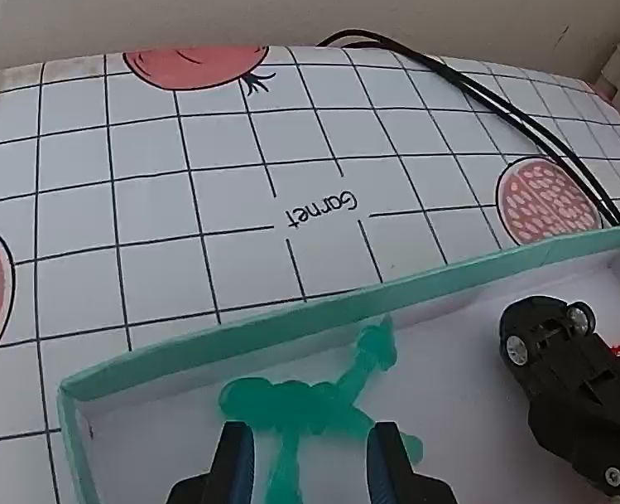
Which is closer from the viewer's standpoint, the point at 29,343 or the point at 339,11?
the point at 29,343

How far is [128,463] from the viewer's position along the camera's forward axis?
123mm

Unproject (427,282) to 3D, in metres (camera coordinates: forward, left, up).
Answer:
(0.149, -0.035, -0.009)

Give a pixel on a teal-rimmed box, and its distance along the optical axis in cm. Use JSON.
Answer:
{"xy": [348, 309], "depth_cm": 14.2}

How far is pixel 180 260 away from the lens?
0.165m

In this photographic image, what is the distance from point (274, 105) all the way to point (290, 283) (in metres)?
0.086

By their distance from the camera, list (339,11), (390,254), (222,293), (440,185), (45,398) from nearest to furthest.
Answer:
(45,398) → (222,293) → (390,254) → (440,185) → (339,11)

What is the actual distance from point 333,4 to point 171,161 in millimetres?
185

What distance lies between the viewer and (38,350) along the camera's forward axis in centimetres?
13.8

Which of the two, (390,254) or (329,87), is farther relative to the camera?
(329,87)

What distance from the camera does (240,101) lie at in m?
0.210

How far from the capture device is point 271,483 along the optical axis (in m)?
0.129

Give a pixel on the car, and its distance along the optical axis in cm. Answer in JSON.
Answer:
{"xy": [543, 327], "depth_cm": 15.0}

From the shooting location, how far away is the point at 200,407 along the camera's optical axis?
5.30 inches

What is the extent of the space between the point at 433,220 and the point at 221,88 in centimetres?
10.6

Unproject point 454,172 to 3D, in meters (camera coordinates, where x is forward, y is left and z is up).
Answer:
(0.217, -0.063, 0.036)

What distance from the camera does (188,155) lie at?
0.621 feet

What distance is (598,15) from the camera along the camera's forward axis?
342 millimetres

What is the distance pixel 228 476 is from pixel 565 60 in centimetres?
43.2
